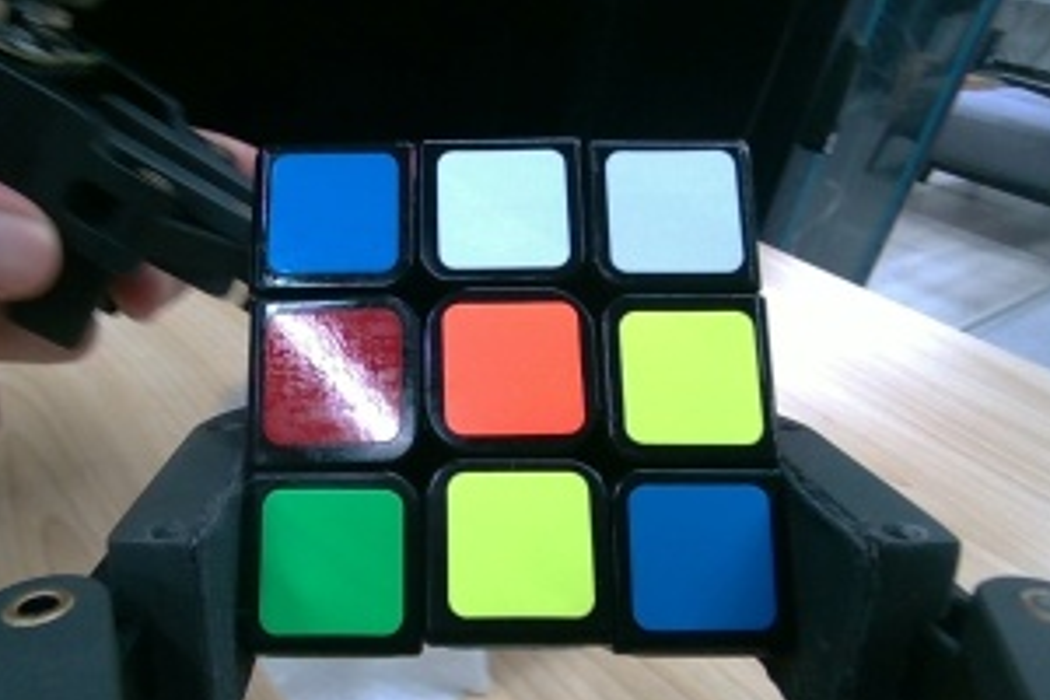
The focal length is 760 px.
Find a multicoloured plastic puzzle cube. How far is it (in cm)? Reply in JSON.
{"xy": [505, 386], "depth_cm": 8.7}
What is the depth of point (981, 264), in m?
2.512
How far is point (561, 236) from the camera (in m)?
0.090
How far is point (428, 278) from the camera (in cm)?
9.0
